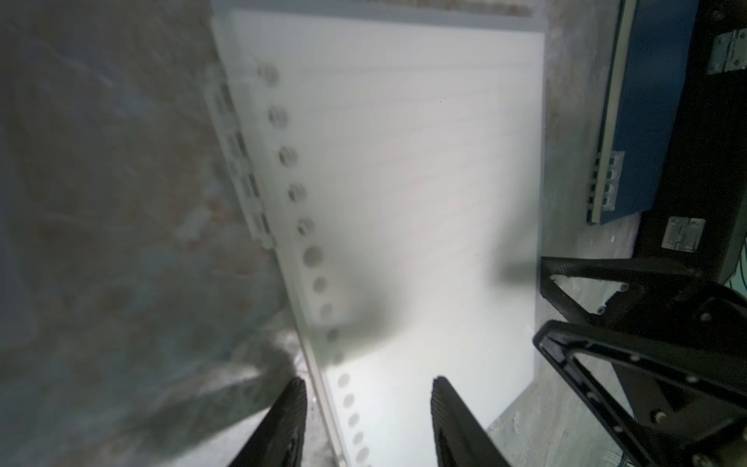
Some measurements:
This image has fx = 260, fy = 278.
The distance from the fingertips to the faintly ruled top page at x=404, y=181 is 7.3 centimeters.
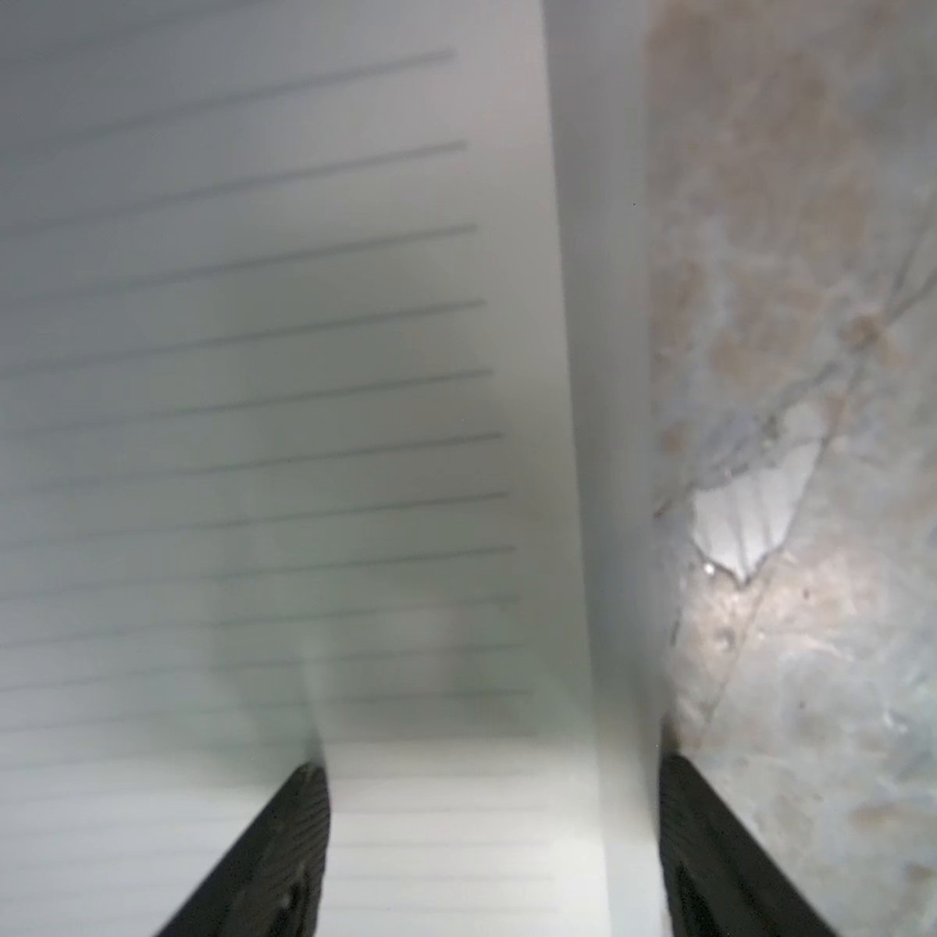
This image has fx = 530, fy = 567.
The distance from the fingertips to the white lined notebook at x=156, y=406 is 8.1 centimeters.
